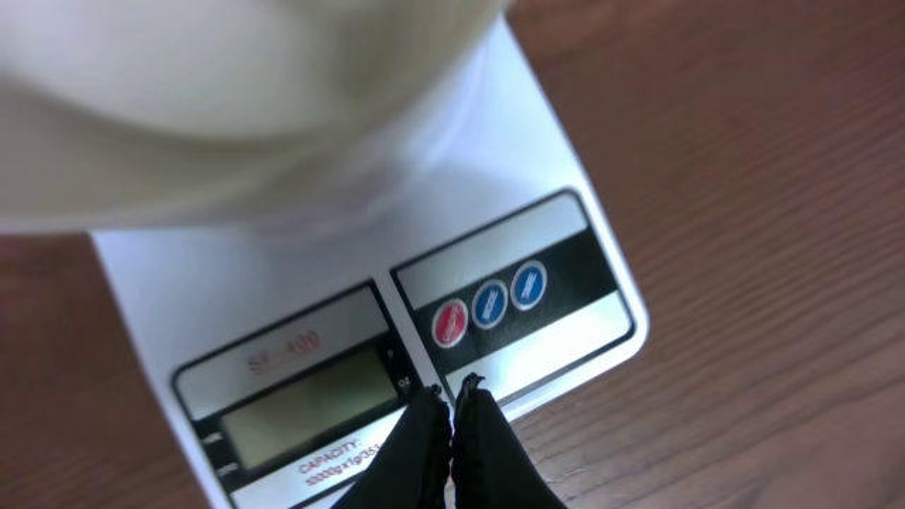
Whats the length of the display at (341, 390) 5.0cm
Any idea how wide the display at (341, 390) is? 1.7cm
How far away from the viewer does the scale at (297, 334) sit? 14.1cm
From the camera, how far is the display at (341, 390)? 14.2cm
